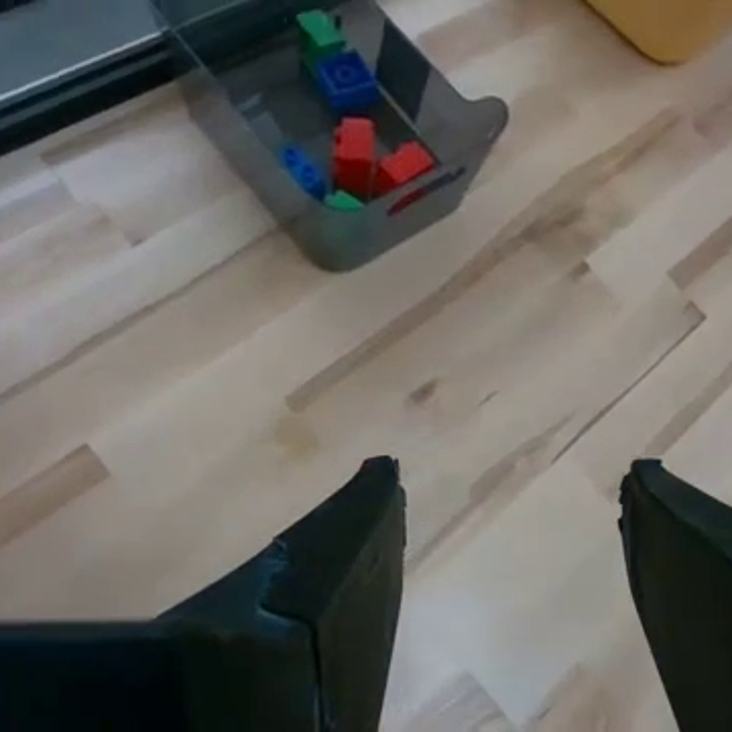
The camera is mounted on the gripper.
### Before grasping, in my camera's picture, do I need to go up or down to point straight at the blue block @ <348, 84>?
Up in the wrist-cam view.

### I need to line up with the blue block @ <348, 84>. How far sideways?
My estimate is 8.4 cm left.

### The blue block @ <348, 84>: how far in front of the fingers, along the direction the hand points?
38.7 cm from the fingertips.

